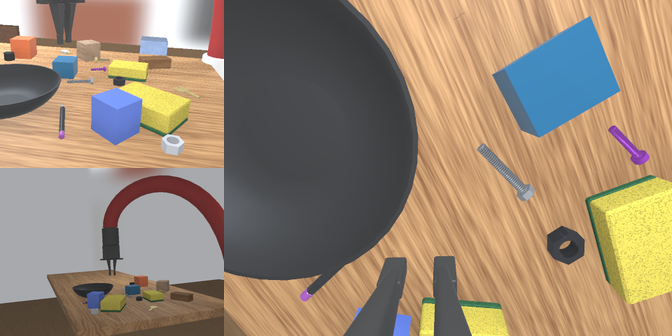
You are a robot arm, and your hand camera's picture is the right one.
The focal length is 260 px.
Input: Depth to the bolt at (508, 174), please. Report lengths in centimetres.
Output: 20.1 centimetres
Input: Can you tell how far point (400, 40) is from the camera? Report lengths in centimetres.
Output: 18.4 centimetres
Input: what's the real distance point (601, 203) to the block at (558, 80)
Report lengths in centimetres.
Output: 10.6 centimetres
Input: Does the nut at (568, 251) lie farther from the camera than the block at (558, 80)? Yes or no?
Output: Yes
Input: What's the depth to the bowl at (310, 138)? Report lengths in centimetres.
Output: 19.5 centimetres
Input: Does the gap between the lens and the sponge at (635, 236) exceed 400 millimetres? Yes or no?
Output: No
